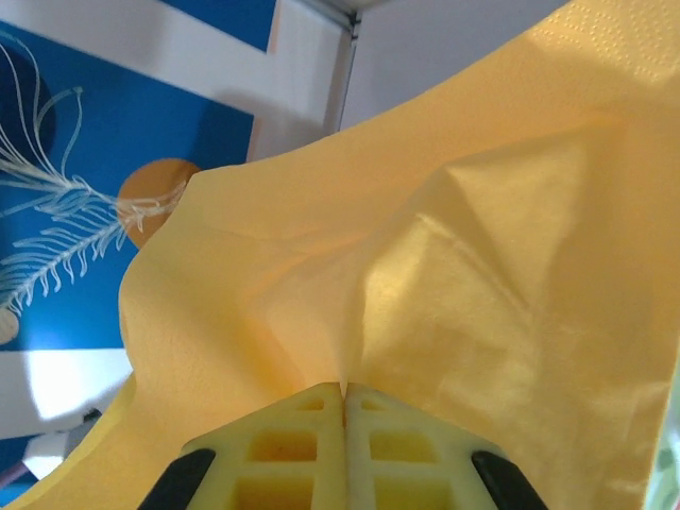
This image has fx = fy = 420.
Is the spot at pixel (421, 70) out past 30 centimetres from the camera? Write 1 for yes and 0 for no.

1

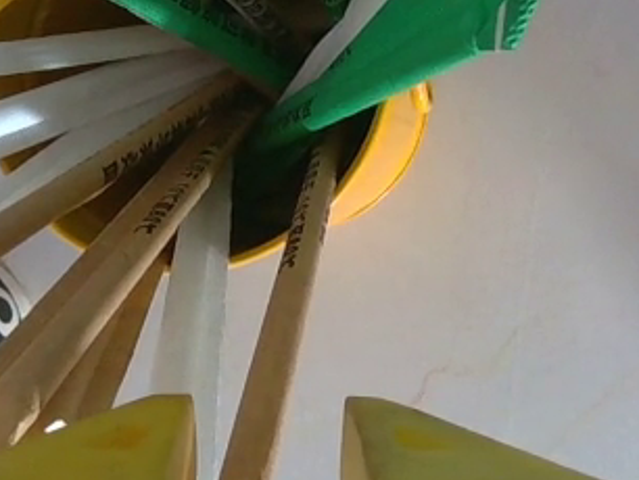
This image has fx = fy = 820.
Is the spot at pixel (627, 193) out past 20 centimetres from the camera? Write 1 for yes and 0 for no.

1

